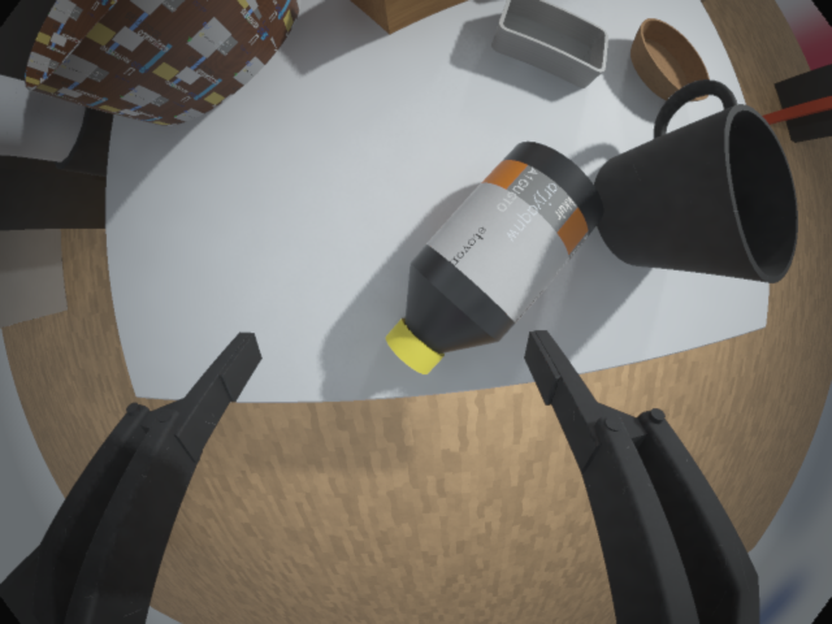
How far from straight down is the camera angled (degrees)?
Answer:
10 degrees
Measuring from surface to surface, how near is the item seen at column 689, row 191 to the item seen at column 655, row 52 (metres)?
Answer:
0.035 m
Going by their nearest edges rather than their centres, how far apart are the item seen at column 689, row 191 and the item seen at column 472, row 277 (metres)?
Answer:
0.021 m
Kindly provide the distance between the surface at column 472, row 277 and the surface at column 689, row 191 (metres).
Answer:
0.108 m
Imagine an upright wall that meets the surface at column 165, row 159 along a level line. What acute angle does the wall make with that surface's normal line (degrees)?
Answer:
0 degrees
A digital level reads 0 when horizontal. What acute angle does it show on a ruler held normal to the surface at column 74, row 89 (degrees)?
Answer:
1 degree
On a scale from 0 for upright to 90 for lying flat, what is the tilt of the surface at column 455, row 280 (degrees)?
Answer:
69 degrees
